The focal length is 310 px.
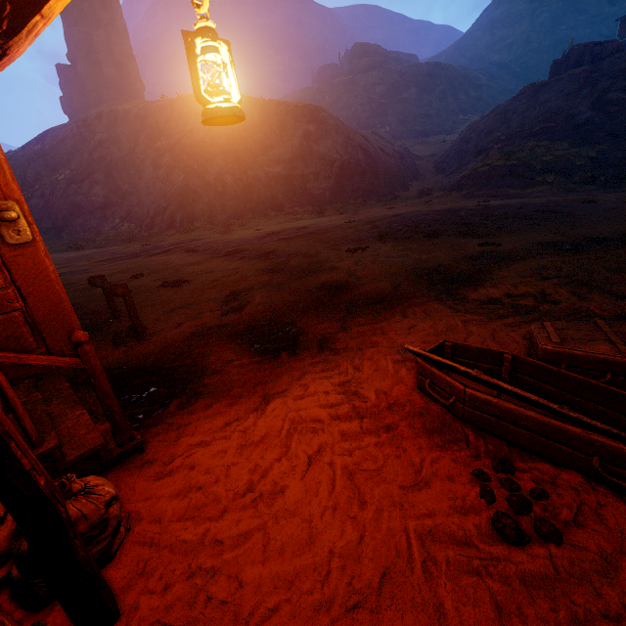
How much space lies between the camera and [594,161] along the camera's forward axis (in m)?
18.2

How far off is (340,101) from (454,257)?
6169 cm

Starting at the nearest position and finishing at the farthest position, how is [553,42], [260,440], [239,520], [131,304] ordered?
[239,520], [260,440], [131,304], [553,42]

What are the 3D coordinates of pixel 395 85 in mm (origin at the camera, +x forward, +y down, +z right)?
(54031, -39257, 14268)

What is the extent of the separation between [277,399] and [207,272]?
7.28 meters

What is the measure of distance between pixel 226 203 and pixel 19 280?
25798 millimetres

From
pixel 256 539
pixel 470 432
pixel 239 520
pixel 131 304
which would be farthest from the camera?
pixel 131 304

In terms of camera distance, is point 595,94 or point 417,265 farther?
point 595,94

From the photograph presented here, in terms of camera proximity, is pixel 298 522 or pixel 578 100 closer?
pixel 298 522

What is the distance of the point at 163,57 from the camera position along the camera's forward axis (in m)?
76.5

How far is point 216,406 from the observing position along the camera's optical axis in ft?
10.6

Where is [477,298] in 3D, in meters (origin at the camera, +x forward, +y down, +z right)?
(4.95, -0.22, 2.60)

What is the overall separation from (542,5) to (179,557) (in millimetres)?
94708

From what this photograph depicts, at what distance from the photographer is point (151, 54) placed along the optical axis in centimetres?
7694

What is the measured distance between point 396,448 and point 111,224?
34.0m

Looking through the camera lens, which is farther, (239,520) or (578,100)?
(578,100)

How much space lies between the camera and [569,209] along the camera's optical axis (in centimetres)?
1139

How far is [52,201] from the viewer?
31.0 meters

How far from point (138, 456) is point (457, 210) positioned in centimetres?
1663

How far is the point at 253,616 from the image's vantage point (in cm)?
158

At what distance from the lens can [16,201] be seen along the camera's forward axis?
2078 mm

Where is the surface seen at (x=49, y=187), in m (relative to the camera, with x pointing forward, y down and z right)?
(32.00, -12.85, -26.95)

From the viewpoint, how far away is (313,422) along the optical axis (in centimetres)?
286
